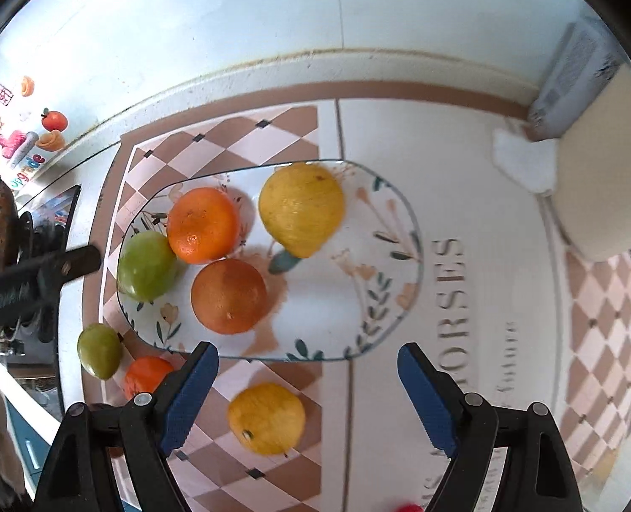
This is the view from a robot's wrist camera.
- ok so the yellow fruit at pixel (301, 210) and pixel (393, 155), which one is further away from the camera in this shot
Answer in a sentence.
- Of the pair the yellow fruit at pixel (301, 210) and pixel (393, 155), the one farther out is pixel (393, 155).
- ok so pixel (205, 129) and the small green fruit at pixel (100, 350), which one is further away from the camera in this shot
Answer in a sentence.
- Of the pair pixel (205, 129) and the small green fruit at pixel (100, 350), the one farther out is pixel (205, 129).
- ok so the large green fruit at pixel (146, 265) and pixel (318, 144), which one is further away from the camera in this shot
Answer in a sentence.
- Of the pair the large green fruit at pixel (146, 265) and pixel (318, 144), the one farther out is pixel (318, 144).
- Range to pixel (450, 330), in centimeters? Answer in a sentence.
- Relative to the camera, pixel (450, 330) sits at a depth of 18.9 cm.
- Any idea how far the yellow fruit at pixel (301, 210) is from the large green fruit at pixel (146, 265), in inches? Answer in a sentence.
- As the crow flies, the yellow fruit at pixel (301, 210) to the large green fruit at pixel (146, 265) is 5.2 in.
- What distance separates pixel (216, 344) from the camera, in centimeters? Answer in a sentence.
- Pixel (216, 344) has a depth from the camera of 18.7 cm.
